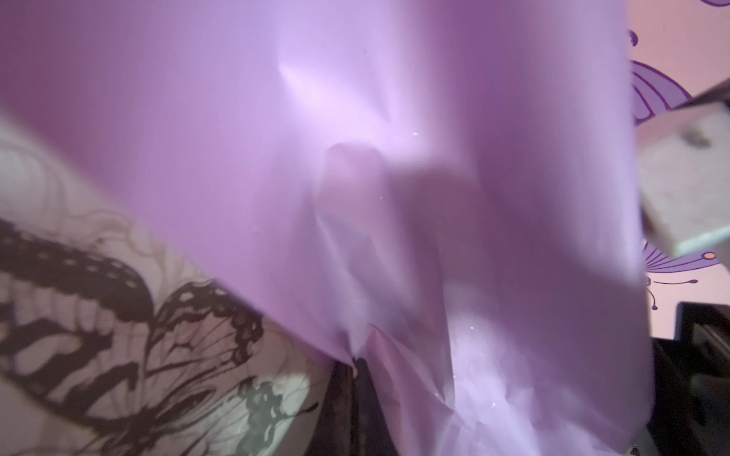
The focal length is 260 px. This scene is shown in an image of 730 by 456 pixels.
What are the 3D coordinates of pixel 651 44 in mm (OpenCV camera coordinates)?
(277, -166, 271)

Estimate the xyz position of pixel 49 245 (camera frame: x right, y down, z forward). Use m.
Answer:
(-0.060, 0.003, 0.047)

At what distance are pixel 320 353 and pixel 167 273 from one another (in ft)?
0.18

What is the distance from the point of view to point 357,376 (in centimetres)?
8.1

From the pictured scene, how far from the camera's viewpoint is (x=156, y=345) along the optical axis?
58mm

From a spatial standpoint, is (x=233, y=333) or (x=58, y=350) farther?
(x=233, y=333)

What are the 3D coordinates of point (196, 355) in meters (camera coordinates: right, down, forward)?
(-0.042, 0.030, 0.064)

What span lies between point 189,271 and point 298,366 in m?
0.04

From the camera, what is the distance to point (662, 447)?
119mm

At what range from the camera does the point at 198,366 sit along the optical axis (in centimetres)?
6.4

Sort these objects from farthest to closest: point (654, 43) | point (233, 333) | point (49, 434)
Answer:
point (654, 43), point (233, 333), point (49, 434)

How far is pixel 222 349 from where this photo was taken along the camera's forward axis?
0.225 feet

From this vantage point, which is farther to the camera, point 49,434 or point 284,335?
point 284,335

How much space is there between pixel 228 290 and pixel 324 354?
0.134 feet

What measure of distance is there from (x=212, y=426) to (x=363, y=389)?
0.04 meters

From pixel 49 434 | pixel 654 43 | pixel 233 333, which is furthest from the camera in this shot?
pixel 654 43

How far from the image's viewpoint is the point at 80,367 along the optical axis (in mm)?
49

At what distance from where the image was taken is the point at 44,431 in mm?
45

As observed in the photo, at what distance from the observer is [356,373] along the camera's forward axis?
0.08 metres

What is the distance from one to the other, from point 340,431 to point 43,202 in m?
0.08

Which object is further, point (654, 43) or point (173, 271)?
point (654, 43)

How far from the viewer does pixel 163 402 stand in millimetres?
59
